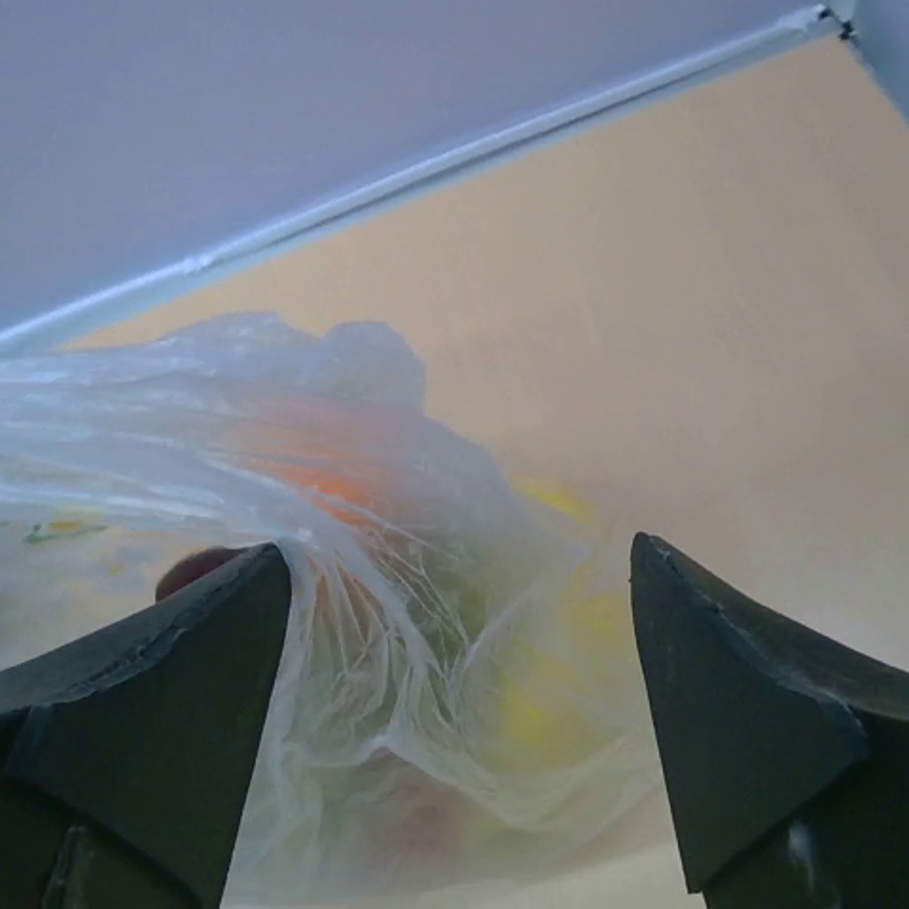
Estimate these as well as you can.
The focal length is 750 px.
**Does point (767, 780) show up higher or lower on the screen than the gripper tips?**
In the 2D image, point (767, 780) appears lower than the gripper tips.

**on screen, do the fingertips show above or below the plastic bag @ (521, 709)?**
The fingertips appear above the plastic bag @ (521, 709) in the image.

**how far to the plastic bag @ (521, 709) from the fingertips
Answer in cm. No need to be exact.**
The plastic bag @ (521, 709) lies roughly 25 cm from the fingertips.

